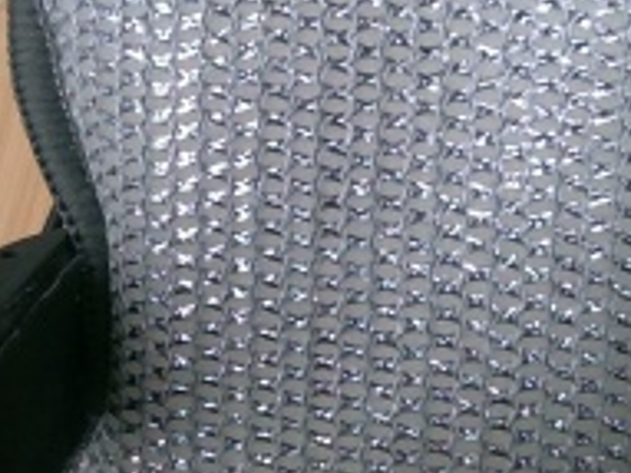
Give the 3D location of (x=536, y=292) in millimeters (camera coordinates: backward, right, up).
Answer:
(-80, 25, -6)

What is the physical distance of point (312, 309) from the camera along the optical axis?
81 mm

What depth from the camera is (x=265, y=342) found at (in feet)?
0.267

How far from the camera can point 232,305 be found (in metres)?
0.081

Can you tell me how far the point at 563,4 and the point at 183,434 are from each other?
6.4cm

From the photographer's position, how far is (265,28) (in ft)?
0.253

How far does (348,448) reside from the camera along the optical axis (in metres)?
0.082

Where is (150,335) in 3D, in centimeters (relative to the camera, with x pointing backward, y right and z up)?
(-8.3, -1.9, -1.1)

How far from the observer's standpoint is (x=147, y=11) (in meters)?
0.077

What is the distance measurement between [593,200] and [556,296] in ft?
0.037

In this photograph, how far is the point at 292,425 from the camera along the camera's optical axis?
0.082 metres

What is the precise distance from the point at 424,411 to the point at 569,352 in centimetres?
1.8

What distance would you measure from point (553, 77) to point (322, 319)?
3.7 centimetres

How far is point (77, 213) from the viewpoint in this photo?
82 mm

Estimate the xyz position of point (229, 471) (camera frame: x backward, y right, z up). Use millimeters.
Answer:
(-83, -10, -27)

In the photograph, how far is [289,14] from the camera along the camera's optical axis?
0.077m

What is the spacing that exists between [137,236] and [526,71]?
0.047 m
